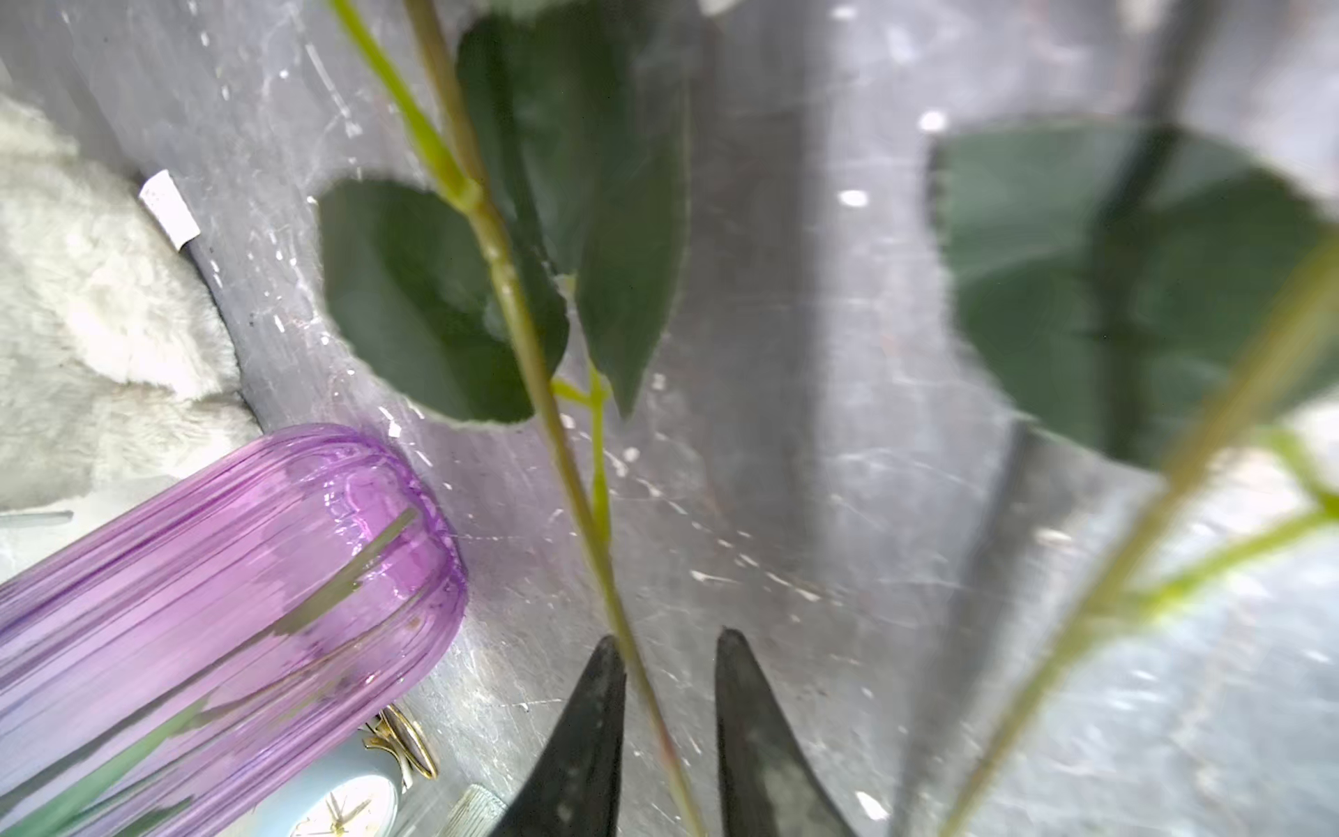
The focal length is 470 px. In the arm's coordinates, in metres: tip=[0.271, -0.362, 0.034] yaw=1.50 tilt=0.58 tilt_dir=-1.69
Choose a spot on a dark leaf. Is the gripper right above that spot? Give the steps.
Dark leaf: pixel (1118, 286)
Spot straight below the gripper: (718, 592)
Error right in the picture: about 0.049 m
Error up in the picture: about 0.075 m
Picture right, in the arm's axes = (cos(yaw), sin(yaw)) = (cos(1.50), sin(1.50)) = (0.071, 0.997)
Picture up, in the arm's axes = (-sin(yaw), cos(yaw)) = (-0.997, 0.071)
Move = error right * picture right + error up * picture up = 0.049 * (0.071, 0.997) + 0.075 * (-0.997, 0.071) = (-0.071, 0.054) m
Target = tip + move = (0.271, -0.362) + (-0.071, 0.054) = (0.200, -0.308) m
Length of the move = sqrt((-0.071)^2 + 0.054^2) = 0.089 m
Lined up (within 0.02 m)? 0.089 >= 0.02, so no
